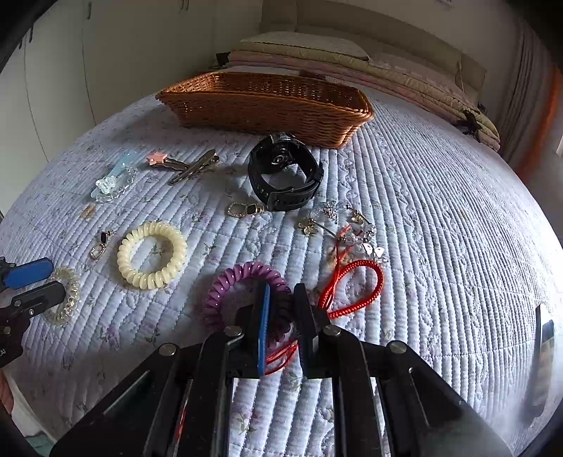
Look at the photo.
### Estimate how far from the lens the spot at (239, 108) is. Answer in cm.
Roughly 22.1 centimetres

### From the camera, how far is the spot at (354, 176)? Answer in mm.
Roughly 222 millimetres

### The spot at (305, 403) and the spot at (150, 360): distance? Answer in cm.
Roughly 7.9 centimetres

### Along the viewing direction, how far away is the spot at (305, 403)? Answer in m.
Roughly 0.087 metres

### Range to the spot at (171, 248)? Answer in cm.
Roughly 14.2 centimetres

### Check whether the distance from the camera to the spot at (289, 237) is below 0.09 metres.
No

